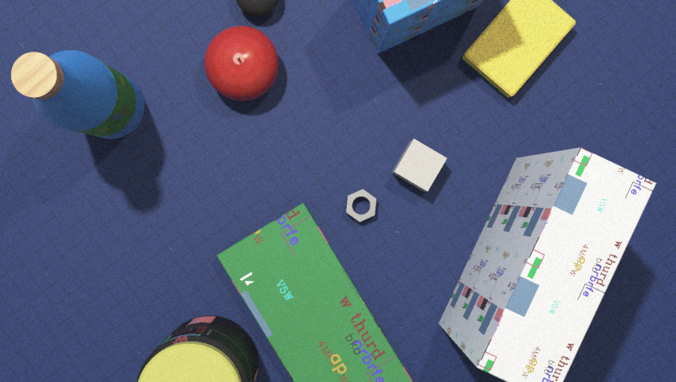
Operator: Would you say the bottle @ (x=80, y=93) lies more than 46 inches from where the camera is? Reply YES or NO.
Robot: NO
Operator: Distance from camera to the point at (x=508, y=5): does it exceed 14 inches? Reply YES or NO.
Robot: YES
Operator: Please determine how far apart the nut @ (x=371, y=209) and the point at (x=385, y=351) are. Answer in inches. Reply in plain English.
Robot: That's roughly 5.0 inches.
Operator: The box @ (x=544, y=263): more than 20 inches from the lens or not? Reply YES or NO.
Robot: YES
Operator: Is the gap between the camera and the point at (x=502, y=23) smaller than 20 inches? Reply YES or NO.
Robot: NO
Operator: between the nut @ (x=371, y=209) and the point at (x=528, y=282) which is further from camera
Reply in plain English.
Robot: The nut @ (x=371, y=209), I'd say.
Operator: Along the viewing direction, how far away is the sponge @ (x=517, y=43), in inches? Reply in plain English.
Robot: The camera is 33.2 inches from the sponge @ (x=517, y=43).
